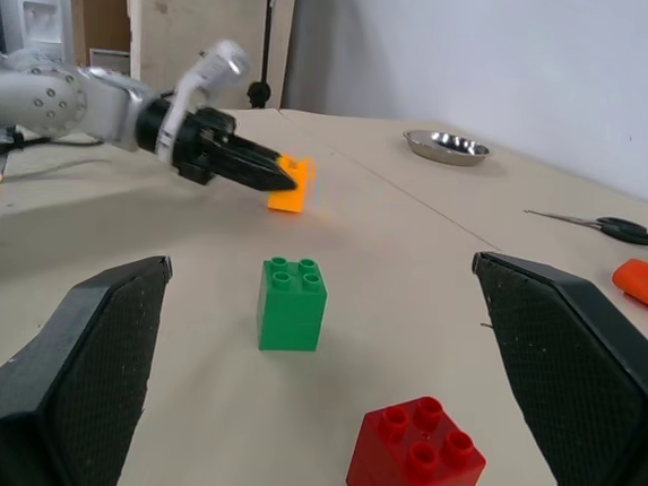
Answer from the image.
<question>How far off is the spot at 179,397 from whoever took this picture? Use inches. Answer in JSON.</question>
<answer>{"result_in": 8.2}</answer>
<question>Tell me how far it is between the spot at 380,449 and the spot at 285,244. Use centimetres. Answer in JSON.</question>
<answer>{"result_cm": 21.9}</answer>
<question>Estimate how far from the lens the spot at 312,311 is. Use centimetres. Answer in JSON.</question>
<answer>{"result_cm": 24.0}</answer>
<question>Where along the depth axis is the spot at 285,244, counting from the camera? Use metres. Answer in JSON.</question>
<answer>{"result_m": 0.361}</answer>
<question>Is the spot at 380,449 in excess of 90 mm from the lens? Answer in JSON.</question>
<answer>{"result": true}</answer>
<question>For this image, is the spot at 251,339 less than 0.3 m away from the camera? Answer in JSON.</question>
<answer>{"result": true}</answer>
